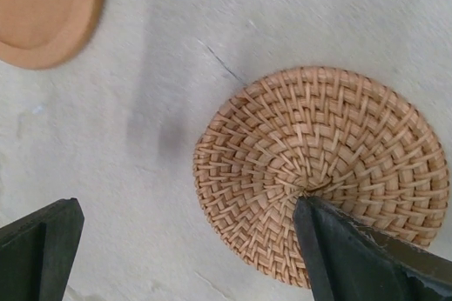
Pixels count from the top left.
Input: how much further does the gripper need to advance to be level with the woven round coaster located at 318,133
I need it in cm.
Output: 1.7 cm
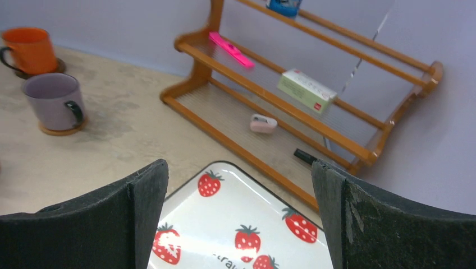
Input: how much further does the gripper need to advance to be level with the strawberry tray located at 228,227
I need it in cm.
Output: 6.7 cm
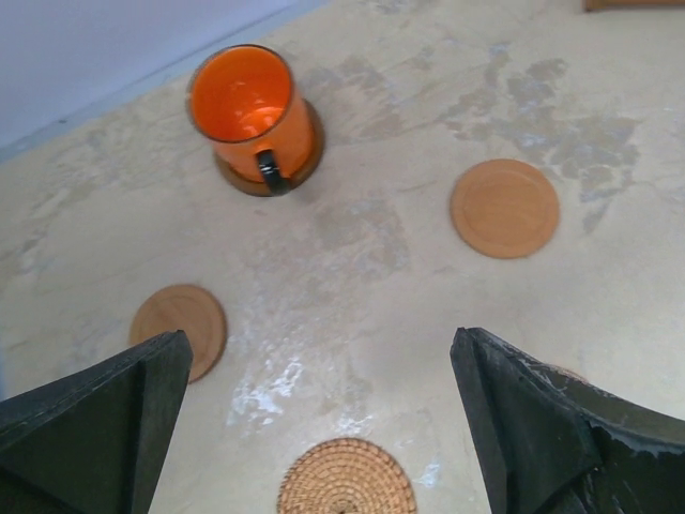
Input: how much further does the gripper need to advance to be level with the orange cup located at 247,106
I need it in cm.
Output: 30.8 cm
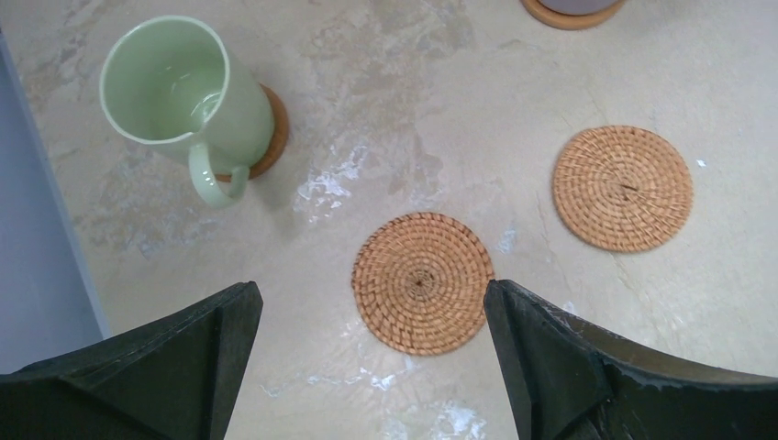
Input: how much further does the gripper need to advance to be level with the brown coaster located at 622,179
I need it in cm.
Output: 14.0 cm
